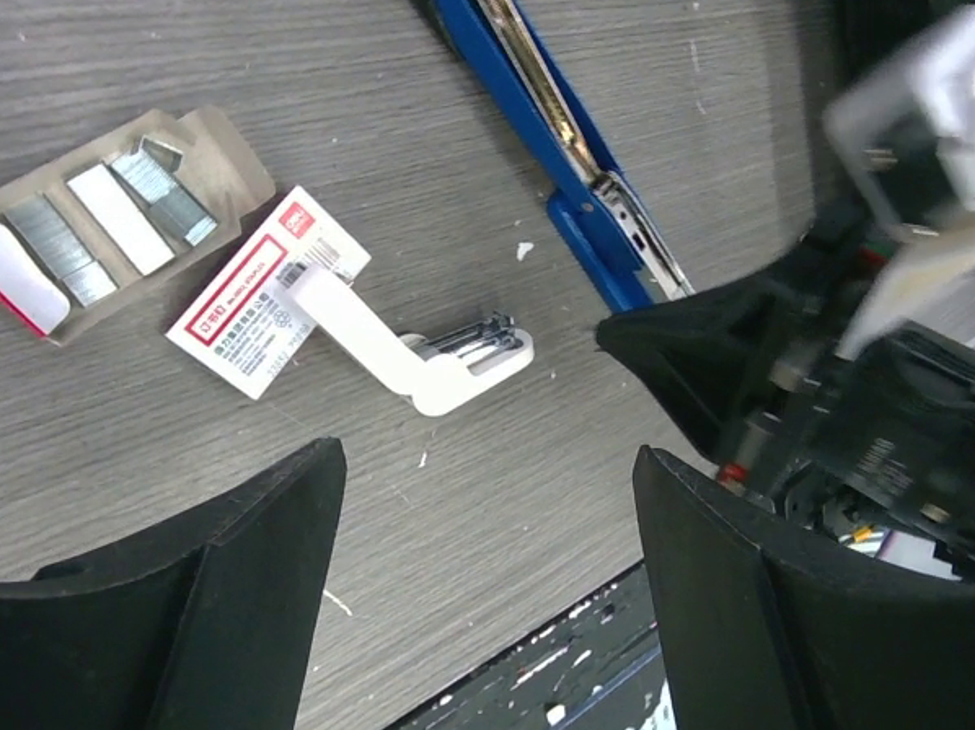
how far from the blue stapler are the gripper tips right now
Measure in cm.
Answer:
17.3cm
